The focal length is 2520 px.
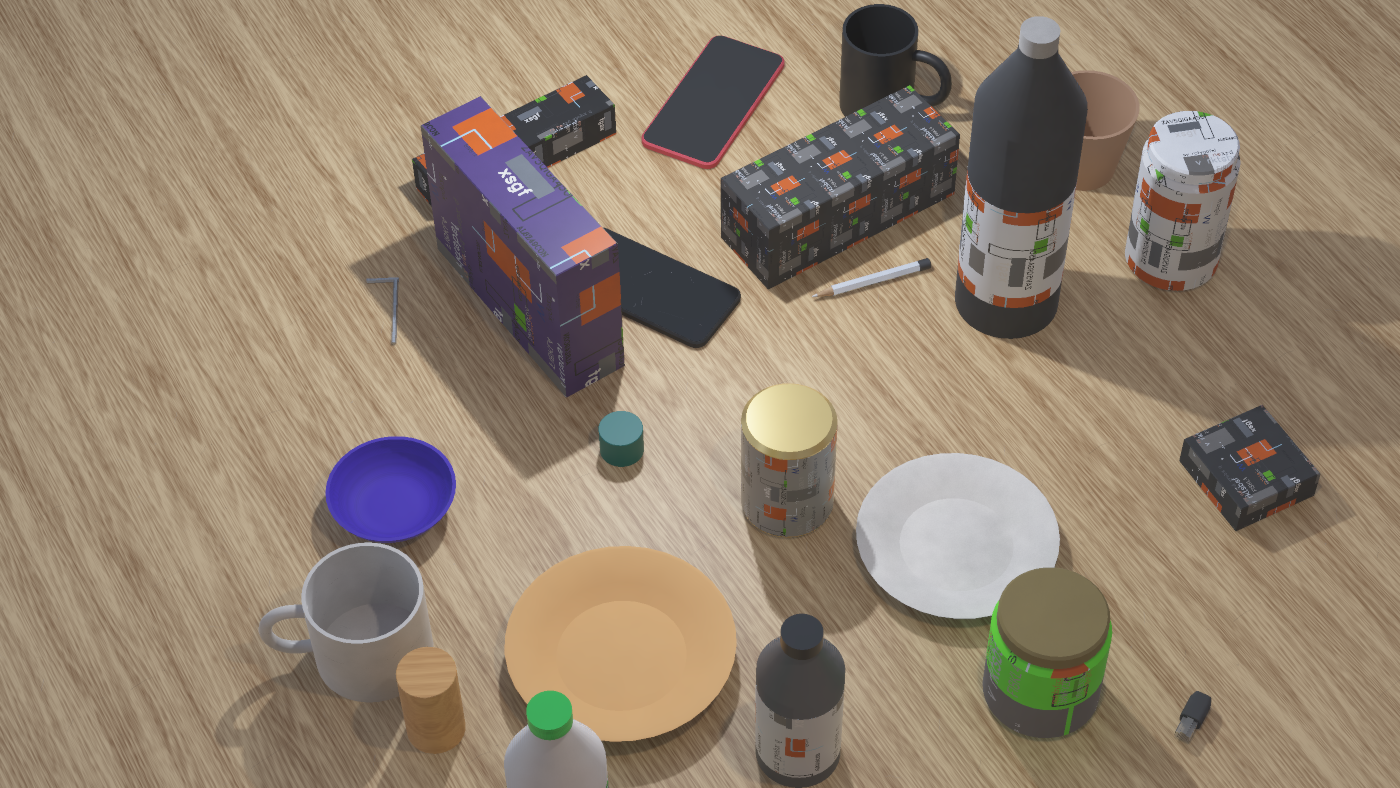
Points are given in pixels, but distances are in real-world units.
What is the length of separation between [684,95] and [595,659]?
60.6cm

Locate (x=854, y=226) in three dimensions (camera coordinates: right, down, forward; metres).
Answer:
(0.133, -0.144, 2.163)

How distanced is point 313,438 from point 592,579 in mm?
278

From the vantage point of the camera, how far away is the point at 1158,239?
2098 millimetres

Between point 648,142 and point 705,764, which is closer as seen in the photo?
point 705,764

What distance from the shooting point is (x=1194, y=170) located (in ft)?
6.672

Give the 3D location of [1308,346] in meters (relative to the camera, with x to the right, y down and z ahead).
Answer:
(0.509, -0.040, 2.106)

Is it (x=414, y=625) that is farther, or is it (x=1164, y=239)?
(x=1164, y=239)

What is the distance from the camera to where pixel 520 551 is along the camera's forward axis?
198.6 centimetres

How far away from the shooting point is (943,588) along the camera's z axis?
195.4 cm

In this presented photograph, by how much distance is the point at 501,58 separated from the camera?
2335mm

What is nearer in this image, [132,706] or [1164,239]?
[132,706]

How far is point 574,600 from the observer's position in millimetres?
1945

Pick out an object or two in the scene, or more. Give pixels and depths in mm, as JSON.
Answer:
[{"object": "box", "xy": [1249, 467], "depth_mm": 1990}, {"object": "plate", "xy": [623, 640], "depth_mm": 1927}]

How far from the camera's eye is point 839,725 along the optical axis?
1.816 metres

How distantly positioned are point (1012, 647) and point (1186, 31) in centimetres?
78.5

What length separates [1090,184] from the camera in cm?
221.2

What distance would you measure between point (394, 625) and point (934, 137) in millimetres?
630
